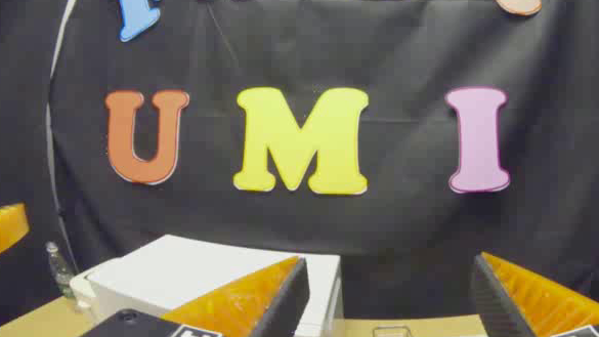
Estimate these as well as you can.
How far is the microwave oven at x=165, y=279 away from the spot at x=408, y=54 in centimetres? 81.2
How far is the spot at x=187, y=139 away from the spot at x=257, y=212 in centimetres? 29.5
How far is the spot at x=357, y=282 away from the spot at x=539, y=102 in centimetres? 74.9
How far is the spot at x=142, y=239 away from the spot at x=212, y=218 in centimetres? 24.1
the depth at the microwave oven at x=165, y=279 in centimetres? 51.2
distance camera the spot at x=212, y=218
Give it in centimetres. 90.8
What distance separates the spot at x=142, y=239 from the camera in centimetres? 88.2
